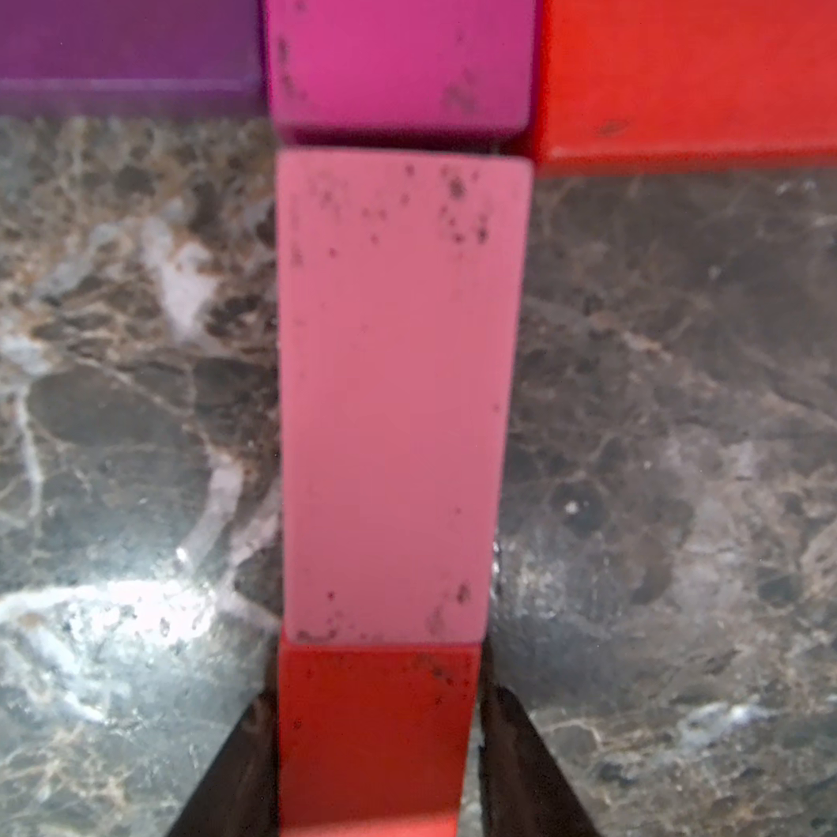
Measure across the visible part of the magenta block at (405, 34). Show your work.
Actual span: about 2.9 cm
Edges: (265, 34), (537, 34)
Apparent span = 537 - 265 = 272 px
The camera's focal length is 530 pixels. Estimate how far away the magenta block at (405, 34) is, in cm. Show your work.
Depth = focal length * actual span / apparent span = 530 * 2.9 / 272 = 5.7 cm
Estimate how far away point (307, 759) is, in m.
0.08
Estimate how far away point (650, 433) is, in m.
0.09
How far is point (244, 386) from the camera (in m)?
0.08
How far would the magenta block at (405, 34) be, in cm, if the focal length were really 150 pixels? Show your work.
Depth = focal length * actual span / apparent span = 150 * 2.9 / 272 = 1.6 cm
